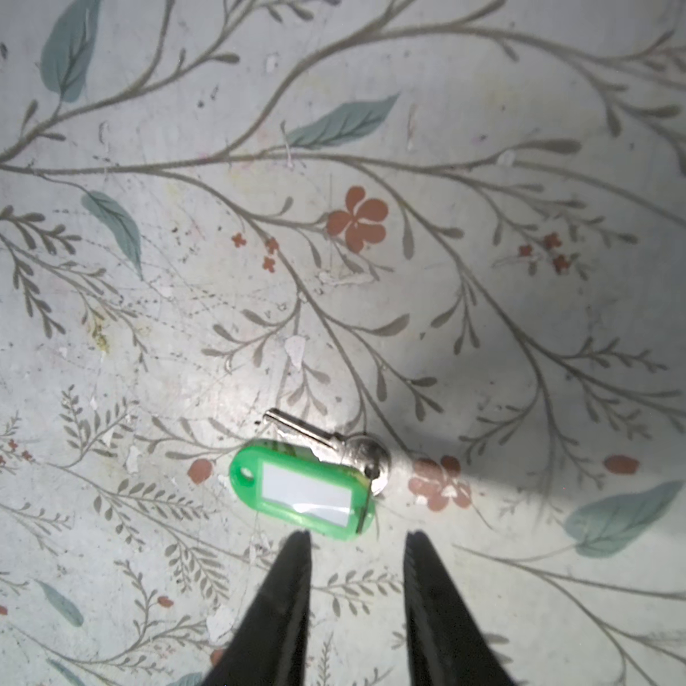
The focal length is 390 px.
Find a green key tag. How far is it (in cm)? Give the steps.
Pixel: (315, 494)
Edges: (230, 473), (373, 510)
Size in pixels = √((373 - 230)² + (510 - 473)²) = 148 px
True size ≈ 4.8 cm
Depth = focal length × true size / size in pixels = 390 × 4.8 / 148 = 12.6 cm
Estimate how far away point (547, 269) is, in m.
0.097
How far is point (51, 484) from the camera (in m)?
0.146
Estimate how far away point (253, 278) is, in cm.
11.1
